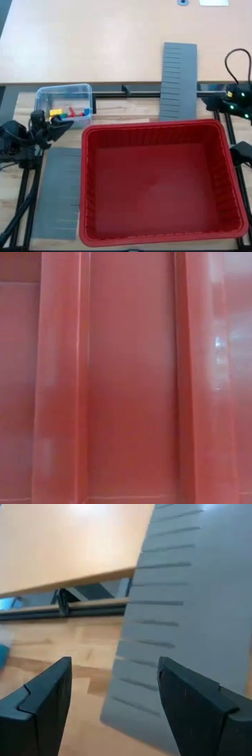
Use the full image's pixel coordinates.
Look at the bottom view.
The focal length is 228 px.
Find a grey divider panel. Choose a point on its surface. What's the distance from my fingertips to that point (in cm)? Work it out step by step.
Where the fingertips would meet: pixel (118, 667), depth ≈ 10.9 cm
Grey divider panel: pixel (194, 595), depth ≈ 32.7 cm
Forward = object depth − fingertip depth = 32.7 − 10.9 = 21.8 cm
Right of the fingertips ≈ 13.0 cm
Down from the fingertips ≈ -6.6 cm
Total distance = √(forward² + right² + down²) = √(21.8² + 13.0² + (-6.6)²) = 26.2 cm
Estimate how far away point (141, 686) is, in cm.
33.3
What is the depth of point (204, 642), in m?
0.298
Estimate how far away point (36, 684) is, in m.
0.075
